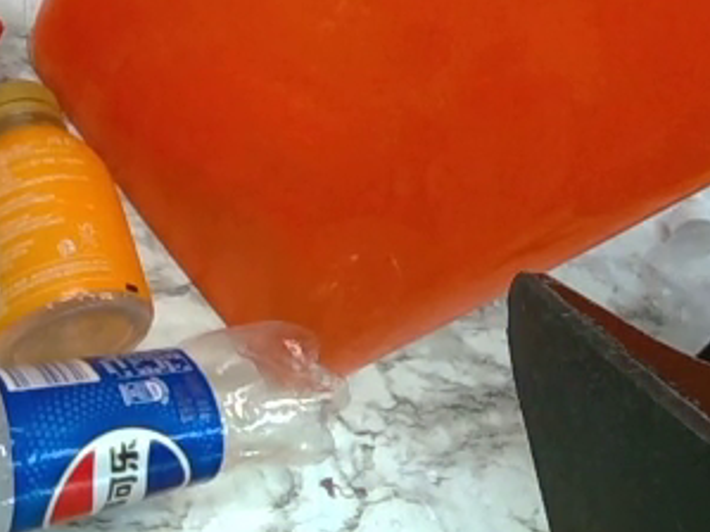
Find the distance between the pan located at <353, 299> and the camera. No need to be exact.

There isn't a pan in this view.

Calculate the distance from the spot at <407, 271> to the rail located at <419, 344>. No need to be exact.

I don't see a rail.

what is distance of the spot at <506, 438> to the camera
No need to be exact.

Looks like 51 centimetres.

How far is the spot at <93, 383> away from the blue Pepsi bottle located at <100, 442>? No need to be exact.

Close to 2 centimetres.

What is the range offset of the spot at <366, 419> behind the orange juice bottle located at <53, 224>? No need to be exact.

Estimated 12 centimetres.

